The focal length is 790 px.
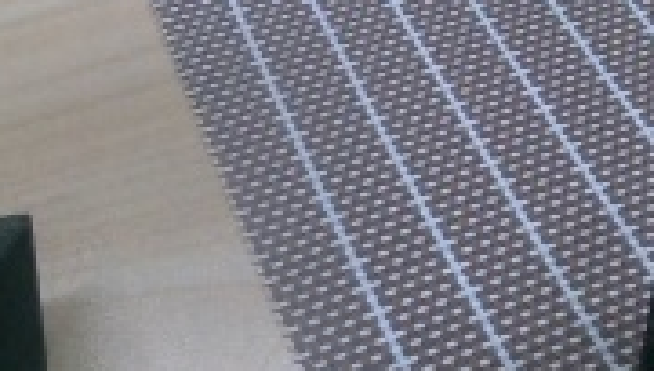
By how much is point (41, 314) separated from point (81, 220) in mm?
17

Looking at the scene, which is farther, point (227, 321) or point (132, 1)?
point (132, 1)

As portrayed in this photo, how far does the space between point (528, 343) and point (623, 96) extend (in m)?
0.05

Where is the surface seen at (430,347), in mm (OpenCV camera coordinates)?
(13, 21, 105)

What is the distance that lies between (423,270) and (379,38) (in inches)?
1.66

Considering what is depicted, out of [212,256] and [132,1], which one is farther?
[132,1]

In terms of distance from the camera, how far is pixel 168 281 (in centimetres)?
10.7

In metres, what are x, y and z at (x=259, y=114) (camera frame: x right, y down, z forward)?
(-0.011, -0.011, 0.122)

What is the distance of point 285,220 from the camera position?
4.45 inches

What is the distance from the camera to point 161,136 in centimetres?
11.9

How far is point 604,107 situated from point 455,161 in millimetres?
27

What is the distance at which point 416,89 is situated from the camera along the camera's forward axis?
127 mm

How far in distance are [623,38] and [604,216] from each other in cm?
3.5

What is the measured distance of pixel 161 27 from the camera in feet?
0.43

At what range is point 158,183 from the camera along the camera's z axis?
115 millimetres

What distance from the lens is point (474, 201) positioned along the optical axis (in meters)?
0.12

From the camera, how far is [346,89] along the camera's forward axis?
4.95 inches

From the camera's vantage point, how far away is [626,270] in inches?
4.44

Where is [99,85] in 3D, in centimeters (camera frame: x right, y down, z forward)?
(-3.6, -1.6, 12.3)
